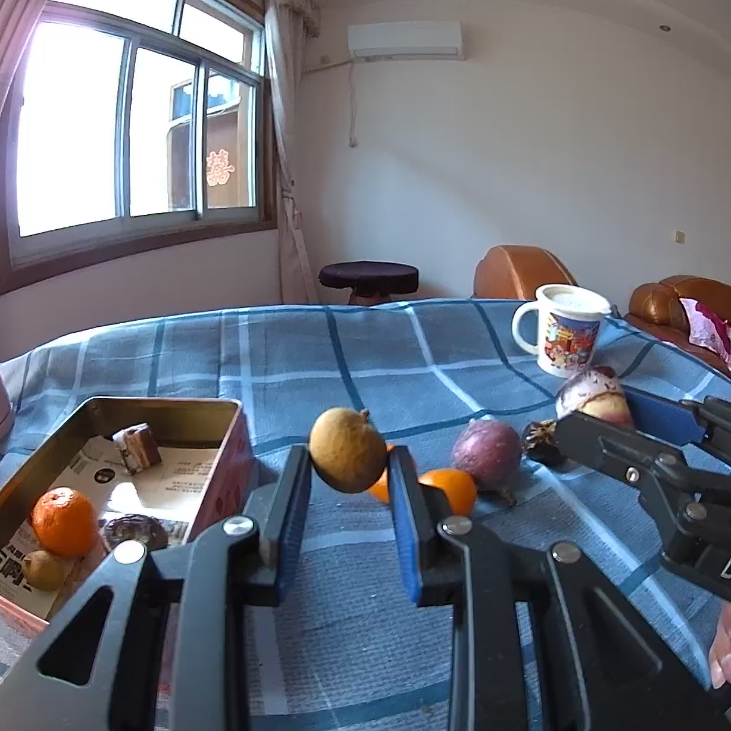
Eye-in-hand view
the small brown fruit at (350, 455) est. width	2.3 cm.
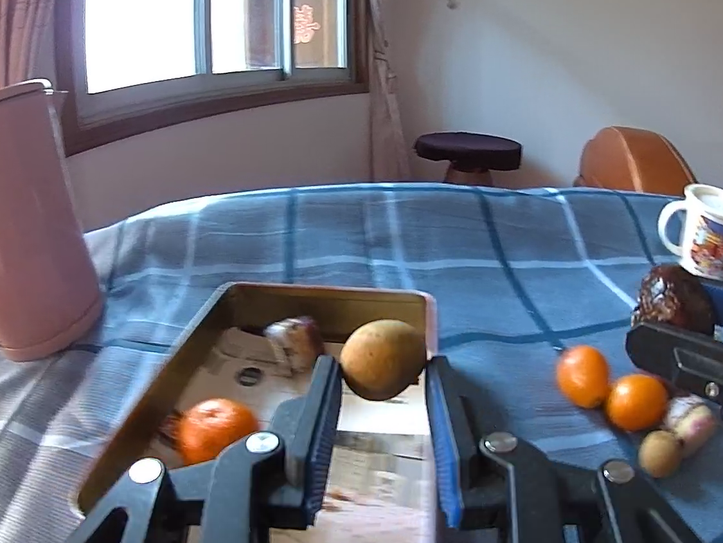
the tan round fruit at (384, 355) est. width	2.6 cm.
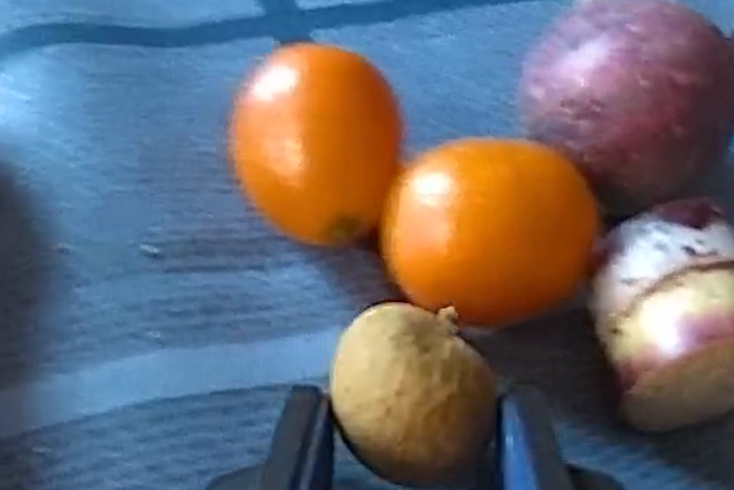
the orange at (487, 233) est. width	3.8 cm.
